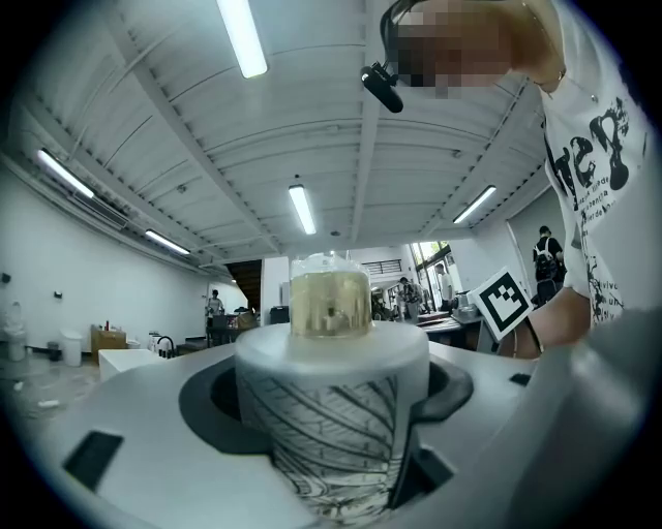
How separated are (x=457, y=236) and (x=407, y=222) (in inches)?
96.19

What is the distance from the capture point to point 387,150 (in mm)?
1843

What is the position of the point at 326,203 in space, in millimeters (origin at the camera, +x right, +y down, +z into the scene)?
(-114, -1134, 2848)

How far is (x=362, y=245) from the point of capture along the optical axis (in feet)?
14.340

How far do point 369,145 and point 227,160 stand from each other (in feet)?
6.150

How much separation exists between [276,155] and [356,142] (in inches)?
41.34

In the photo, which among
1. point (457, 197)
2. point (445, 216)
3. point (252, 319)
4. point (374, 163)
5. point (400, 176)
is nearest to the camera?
point (374, 163)

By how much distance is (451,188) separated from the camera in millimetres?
2567

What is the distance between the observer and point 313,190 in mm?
2498

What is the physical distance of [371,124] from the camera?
1346 mm

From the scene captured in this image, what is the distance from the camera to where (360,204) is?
2.696 m

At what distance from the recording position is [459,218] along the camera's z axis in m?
2.982

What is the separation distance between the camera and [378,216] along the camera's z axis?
3476mm

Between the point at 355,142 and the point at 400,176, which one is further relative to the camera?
the point at 400,176

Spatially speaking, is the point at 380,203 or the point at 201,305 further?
the point at 201,305

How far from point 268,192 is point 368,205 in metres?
1.927

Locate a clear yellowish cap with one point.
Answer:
[329,299]

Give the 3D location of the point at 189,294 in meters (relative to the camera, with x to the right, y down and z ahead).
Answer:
(-4.867, 1.106, 4.199)
